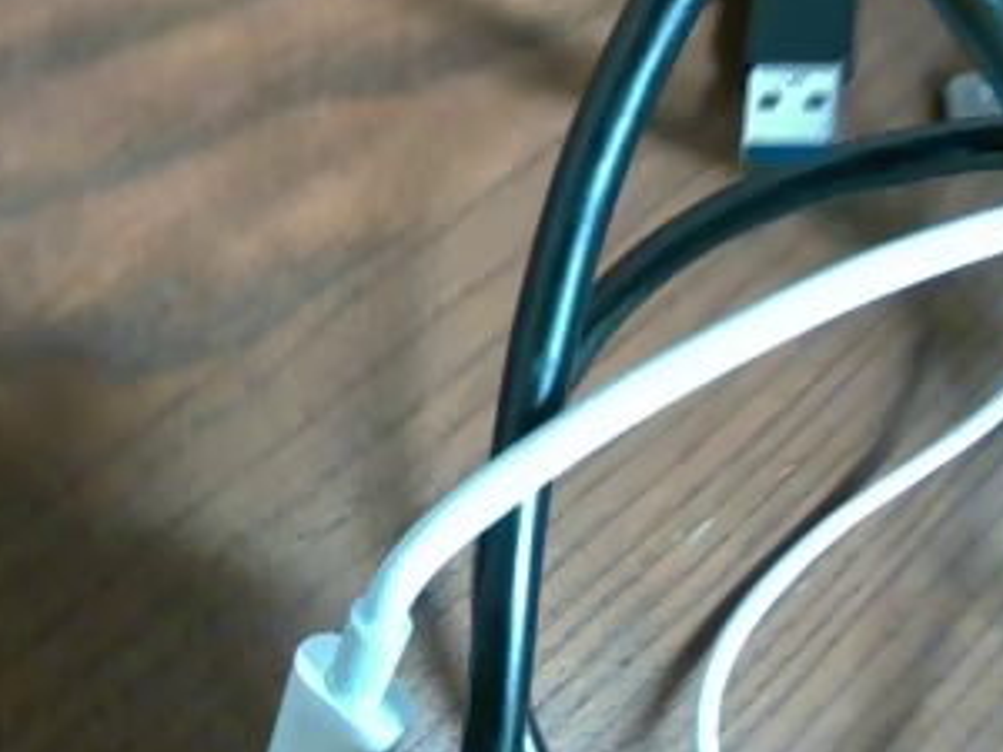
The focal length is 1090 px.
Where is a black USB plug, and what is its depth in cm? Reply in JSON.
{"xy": [800, 71], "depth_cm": 14.4}
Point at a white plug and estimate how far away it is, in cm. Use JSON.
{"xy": [332, 733], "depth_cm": 10.0}
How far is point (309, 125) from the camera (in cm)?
12.8
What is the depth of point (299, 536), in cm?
12.3
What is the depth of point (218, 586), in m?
0.119
